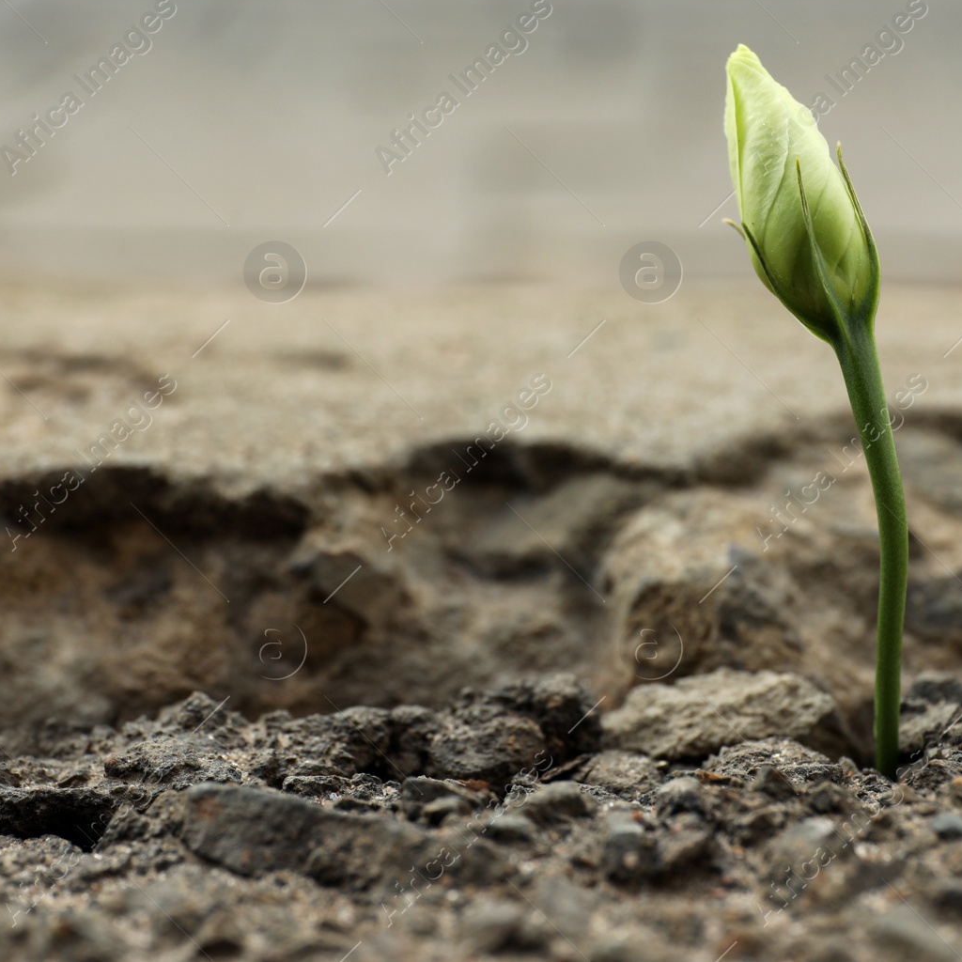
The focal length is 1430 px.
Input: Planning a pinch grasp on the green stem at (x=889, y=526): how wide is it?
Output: 3 mm
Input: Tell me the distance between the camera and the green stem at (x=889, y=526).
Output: 183 mm
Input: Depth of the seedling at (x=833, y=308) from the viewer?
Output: 172 mm
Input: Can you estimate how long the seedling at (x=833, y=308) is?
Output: 89 mm
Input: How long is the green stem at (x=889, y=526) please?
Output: 57 mm
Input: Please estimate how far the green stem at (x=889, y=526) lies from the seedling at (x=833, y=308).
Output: 30 mm
